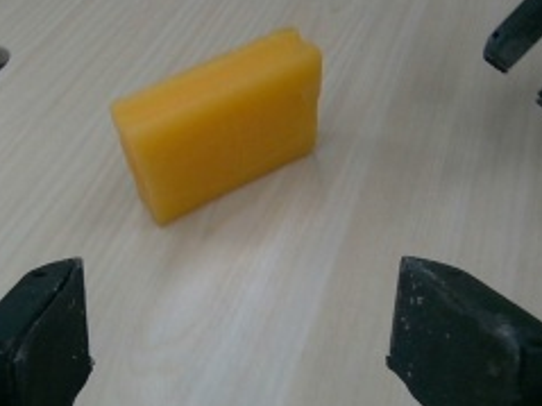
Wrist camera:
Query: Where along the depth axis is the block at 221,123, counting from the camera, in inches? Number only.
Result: 9.6
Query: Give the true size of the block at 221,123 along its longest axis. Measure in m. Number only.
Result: 0.108
